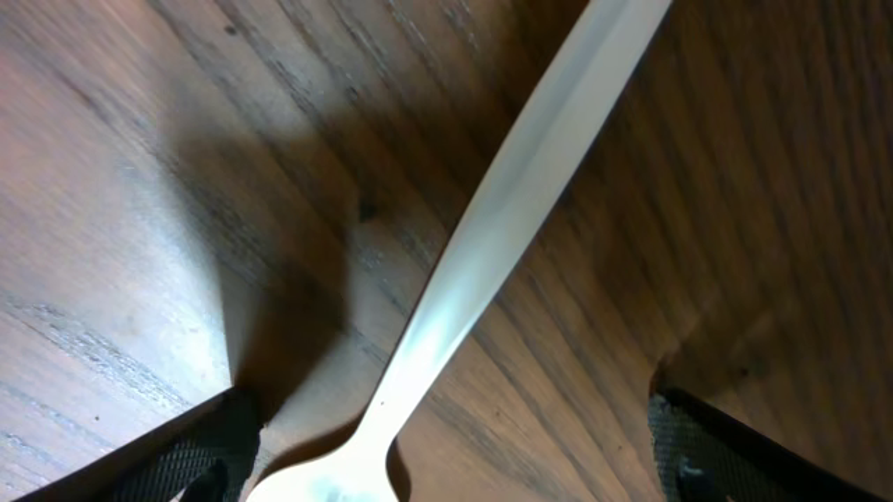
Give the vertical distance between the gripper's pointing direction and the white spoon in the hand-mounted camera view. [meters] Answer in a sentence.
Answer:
To bring the jaws onto the white spoon vertically in the wrist view, the gripper should travel 0.064 m up.
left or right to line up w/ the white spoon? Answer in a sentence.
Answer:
For alignment with the white spoon, the direction of travel is right.
